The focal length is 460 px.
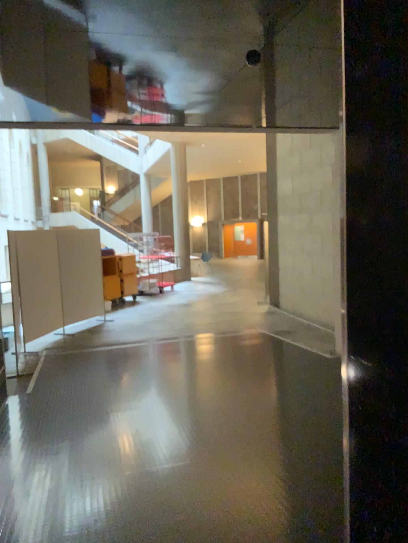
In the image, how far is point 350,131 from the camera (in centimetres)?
106

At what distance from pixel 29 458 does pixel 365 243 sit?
2960mm

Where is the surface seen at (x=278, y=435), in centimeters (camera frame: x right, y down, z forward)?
(54, 121, 335)

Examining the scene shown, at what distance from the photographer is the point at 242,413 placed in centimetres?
381

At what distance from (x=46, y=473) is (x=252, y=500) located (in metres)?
1.35

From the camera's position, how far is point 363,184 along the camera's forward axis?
1.02 metres

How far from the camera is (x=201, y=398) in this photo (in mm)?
4102

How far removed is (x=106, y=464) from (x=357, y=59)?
2.83 meters

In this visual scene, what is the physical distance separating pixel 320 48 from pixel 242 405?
332cm

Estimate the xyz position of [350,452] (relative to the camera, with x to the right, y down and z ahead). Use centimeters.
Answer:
(36, 45, 113)

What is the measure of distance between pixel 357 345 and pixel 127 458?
2.46 m

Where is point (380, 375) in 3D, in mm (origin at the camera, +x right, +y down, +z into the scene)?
(388, 234, 1008)

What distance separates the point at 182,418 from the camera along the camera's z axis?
148 inches

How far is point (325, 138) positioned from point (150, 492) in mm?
2288

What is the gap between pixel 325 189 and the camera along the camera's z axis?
119 cm

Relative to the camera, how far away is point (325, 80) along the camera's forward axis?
1.13m

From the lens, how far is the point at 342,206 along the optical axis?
111 centimetres

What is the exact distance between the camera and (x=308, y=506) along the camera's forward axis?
2404 mm
